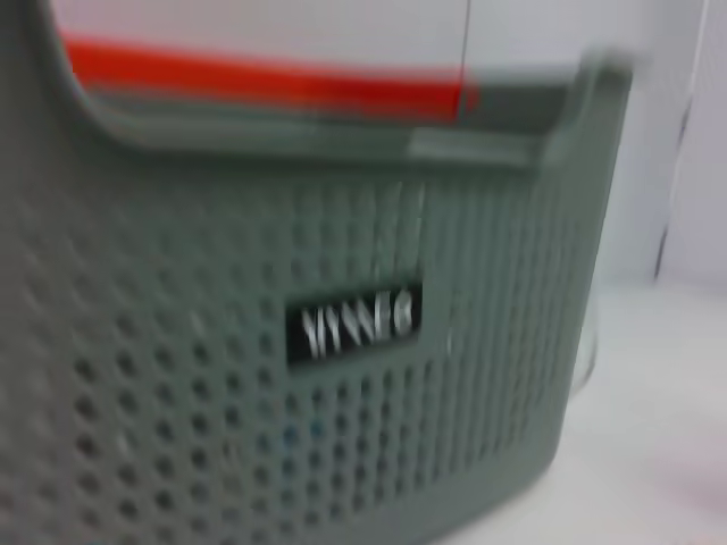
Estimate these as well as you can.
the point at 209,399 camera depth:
20.1 centimetres
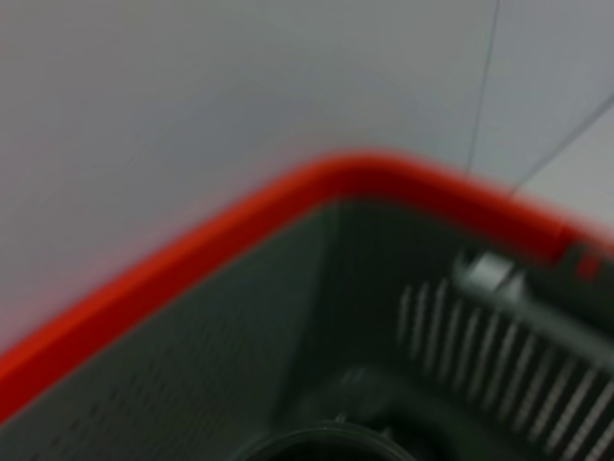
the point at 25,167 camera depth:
19.1 centimetres
